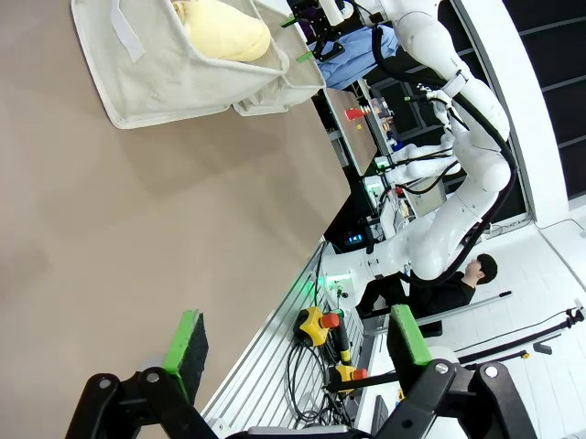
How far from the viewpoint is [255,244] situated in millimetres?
524

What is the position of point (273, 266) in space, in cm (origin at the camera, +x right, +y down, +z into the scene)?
(-3.2, 7.0, 55.2)

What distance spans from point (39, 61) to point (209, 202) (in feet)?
0.964

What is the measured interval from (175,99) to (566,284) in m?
3.480

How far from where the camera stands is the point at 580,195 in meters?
3.126

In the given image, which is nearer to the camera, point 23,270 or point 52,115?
point 23,270

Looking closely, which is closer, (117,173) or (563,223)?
(117,173)

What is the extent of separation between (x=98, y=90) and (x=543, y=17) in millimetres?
4746

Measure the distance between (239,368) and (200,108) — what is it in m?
0.474

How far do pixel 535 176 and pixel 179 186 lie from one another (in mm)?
4362

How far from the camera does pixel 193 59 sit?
11.32 inches

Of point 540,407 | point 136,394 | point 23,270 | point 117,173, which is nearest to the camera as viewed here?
point 136,394

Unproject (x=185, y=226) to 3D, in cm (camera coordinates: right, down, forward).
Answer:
(-13.3, 0.2, 39.8)

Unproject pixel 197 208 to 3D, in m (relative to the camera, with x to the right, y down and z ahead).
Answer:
(-0.126, -0.022, 0.428)

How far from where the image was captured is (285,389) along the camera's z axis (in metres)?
0.694

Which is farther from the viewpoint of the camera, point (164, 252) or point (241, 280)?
point (241, 280)

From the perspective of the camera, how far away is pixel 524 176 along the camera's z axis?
350.0 cm

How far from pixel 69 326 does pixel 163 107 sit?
0.852 feet

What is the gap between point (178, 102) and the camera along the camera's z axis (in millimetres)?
360

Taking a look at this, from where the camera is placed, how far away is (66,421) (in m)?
0.188

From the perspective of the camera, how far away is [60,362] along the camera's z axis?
0.207 metres

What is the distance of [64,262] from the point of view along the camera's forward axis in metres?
0.242

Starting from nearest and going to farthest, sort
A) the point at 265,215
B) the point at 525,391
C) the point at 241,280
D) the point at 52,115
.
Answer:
the point at 52,115
the point at 241,280
the point at 265,215
the point at 525,391
